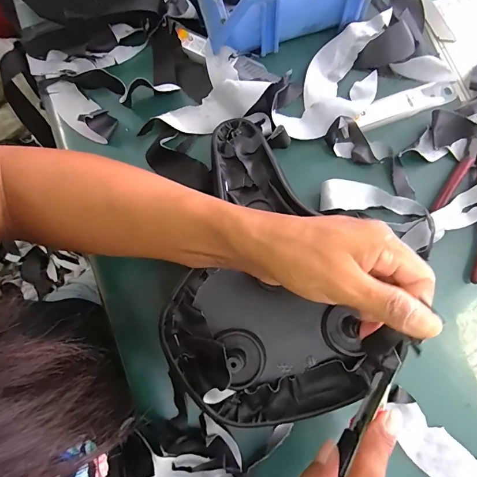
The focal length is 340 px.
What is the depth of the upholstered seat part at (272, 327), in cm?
26.5
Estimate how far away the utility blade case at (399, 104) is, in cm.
34.3
